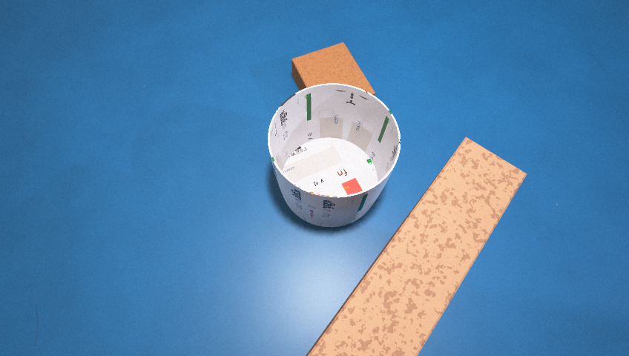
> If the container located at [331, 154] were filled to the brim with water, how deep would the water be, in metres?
0.067
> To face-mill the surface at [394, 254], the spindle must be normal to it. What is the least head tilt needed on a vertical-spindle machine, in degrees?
0
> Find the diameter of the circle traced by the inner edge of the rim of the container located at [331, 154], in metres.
0.085
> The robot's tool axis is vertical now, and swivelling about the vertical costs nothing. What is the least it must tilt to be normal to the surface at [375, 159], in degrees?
84
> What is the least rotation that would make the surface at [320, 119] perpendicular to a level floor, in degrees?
3
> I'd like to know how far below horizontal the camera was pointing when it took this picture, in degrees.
65
